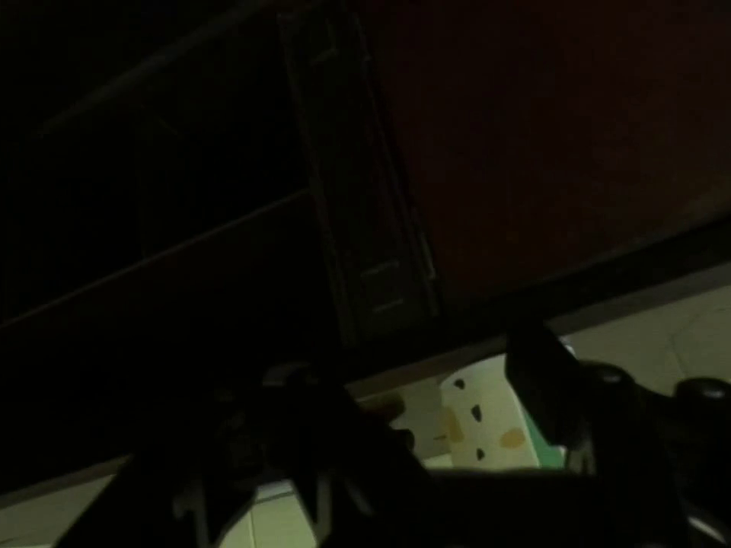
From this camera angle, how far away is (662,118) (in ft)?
0.764

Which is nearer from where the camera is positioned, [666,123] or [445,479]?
[445,479]

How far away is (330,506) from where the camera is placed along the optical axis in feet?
0.331

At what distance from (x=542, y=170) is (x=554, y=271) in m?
0.046

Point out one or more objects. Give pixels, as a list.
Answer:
- cup (488, 423)

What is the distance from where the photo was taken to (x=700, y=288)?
20.9cm

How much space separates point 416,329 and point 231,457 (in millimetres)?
140

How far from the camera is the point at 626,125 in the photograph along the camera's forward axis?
9.37 inches

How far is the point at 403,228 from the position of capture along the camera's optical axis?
0.267 meters

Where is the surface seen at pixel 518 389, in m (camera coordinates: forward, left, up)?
(0.163, -0.044, -0.033)

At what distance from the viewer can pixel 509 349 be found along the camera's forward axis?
0.169m

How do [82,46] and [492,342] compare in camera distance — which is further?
[82,46]

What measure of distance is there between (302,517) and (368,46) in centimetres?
40.6

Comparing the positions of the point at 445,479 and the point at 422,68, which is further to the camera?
the point at 422,68

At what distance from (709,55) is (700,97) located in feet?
0.064

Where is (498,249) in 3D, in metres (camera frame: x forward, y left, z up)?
(0.245, -0.057, 0.011)

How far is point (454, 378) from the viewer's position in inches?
9.31

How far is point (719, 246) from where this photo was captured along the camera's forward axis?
21.0cm
